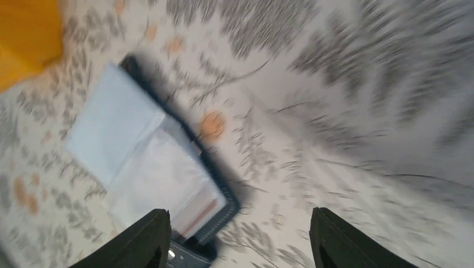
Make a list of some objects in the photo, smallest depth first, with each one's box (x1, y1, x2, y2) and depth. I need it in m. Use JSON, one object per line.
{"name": "dark blue wallet", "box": [120, 55, 240, 268], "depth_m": 0.161}
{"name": "yellow object", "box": [0, 0, 62, 93], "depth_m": 0.224}

